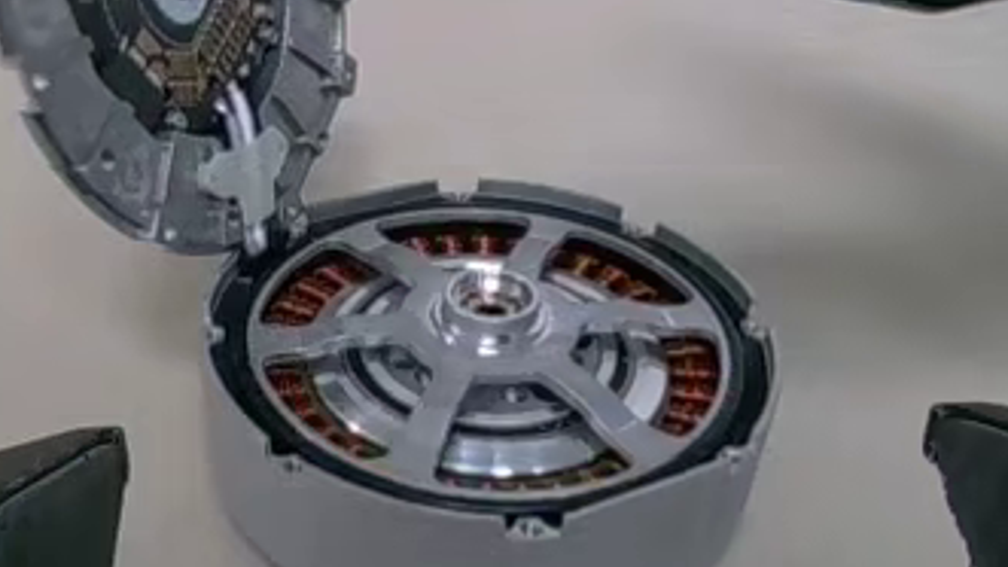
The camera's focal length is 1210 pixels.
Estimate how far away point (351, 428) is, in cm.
16.5
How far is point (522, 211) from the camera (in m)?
0.210
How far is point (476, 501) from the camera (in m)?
0.150
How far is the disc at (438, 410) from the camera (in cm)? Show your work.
Actual span ≈ 7.9 cm
Edge pixels: (214, 410), (771, 410)
Apparent span = 771 - 214 = 557 px
Distance = focal length × actual span / apparent span = 1210 × 7.9 / 557 = 17.2 cm
